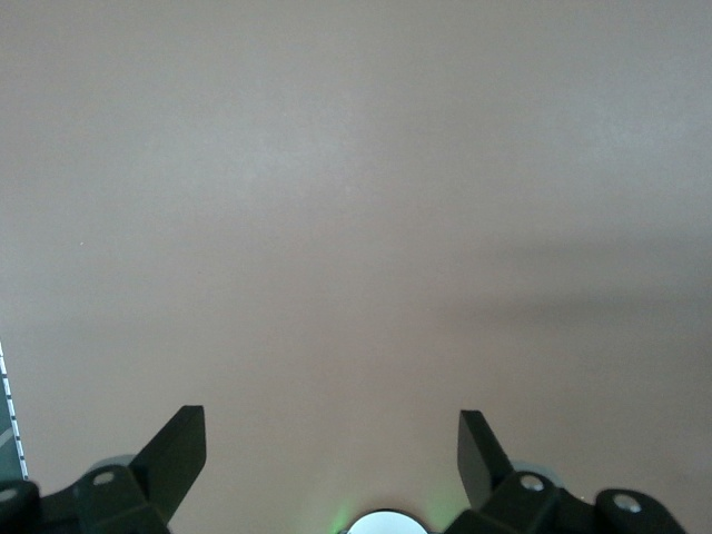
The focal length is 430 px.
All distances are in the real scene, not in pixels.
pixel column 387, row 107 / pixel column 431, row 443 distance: 505 millimeters.
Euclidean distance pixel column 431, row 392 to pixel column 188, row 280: 411 millimeters.
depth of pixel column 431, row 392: 656 millimeters.
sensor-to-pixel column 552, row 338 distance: 623 millimeters.
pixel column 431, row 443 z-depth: 670 millimeters.
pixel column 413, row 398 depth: 661 millimeters.
